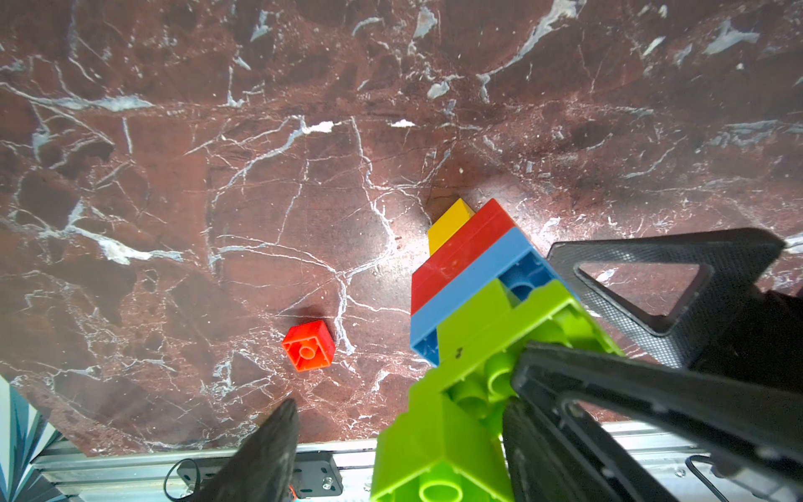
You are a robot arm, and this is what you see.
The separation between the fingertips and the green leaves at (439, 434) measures 0.7 in.
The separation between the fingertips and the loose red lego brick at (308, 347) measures 6.3 in.
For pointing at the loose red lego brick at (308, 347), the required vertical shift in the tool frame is down.
